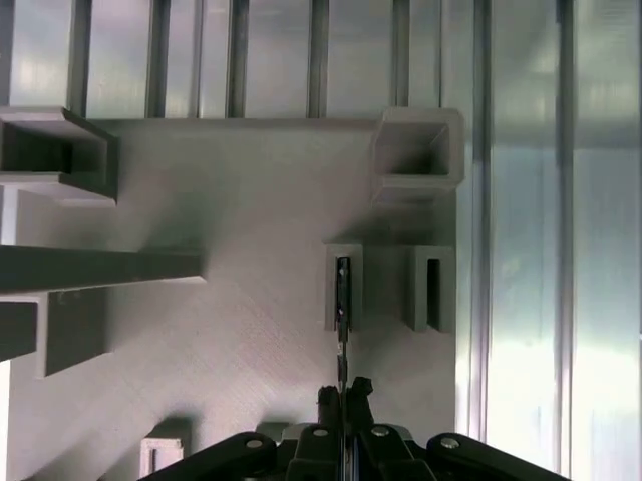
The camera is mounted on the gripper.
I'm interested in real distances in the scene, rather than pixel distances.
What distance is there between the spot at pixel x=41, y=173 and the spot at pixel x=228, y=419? The distance is about 13.0 centimetres.
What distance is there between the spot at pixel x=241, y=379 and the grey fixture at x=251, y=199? The distance is about 8.4 centimetres.
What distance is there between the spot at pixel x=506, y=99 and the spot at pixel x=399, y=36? The distance is about 6.0 centimetres.
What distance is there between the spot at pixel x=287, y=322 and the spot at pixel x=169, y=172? The distance is about 9.1 centimetres.
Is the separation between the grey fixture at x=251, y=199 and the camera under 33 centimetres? yes
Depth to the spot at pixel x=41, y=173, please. 15.0 centimetres from the camera.
